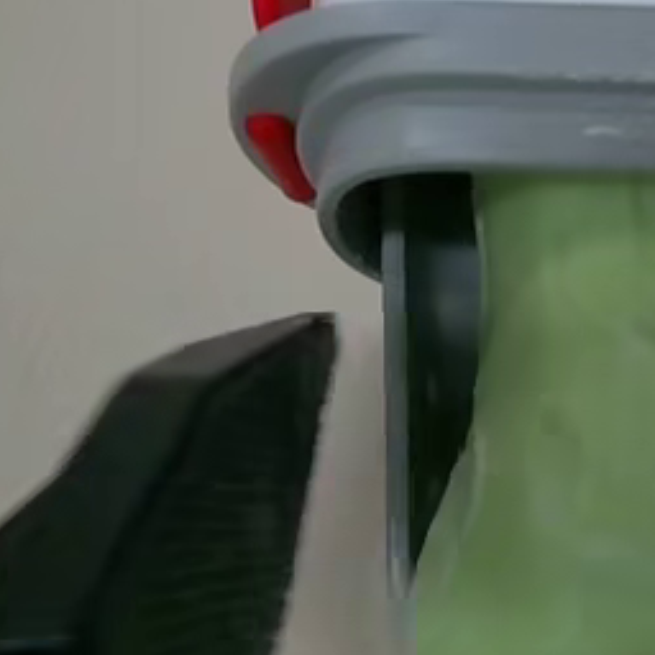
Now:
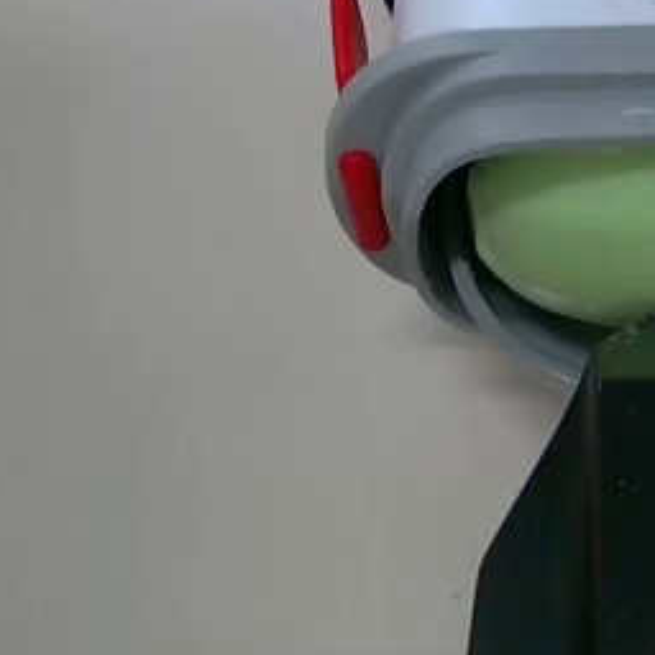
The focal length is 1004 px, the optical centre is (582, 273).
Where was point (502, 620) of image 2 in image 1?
on the gripper
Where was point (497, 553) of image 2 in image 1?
on the gripper
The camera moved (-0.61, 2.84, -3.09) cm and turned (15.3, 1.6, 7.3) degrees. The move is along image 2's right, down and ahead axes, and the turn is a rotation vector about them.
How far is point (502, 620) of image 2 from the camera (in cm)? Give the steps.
Match in image 1: it moves with the camera, so can't triangulate
Estimated depth ≈ 6.2 cm
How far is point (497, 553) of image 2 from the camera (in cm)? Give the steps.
Match in image 1: it moves with the camera, so can't triangulate
Estimated depth ≈ 6.7 cm
